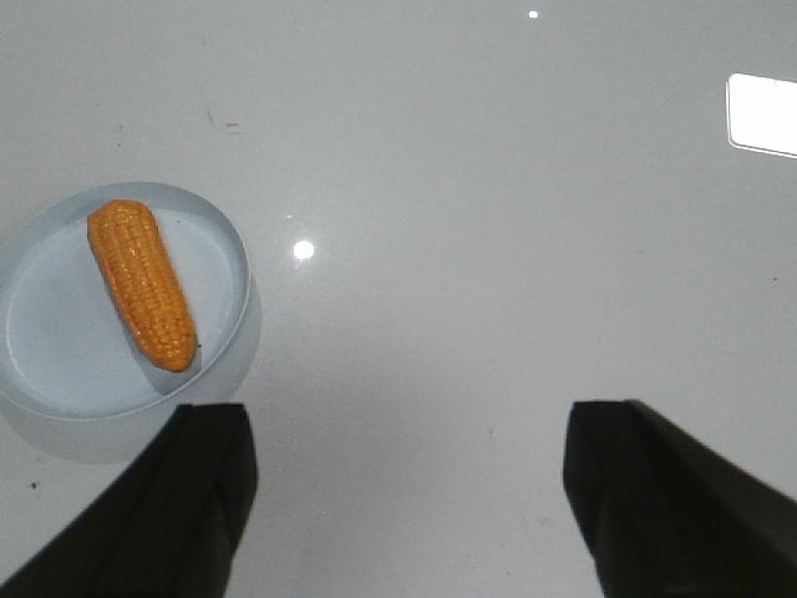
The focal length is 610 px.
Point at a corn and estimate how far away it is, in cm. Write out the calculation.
Location: (126, 242)
Edge pixels: (110, 201), (175, 371)
Apparent size = sqrt((175 - 110)**2 + (371 - 201)**2) = 182 px
True size ~ 12.9 cm
Distance from the camera = focal length * true size / apparent size = 610 * 12.9 / 182 = 43.2 cm
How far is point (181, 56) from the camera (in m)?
0.553
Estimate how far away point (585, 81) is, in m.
0.550
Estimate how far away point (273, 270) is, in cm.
45.6
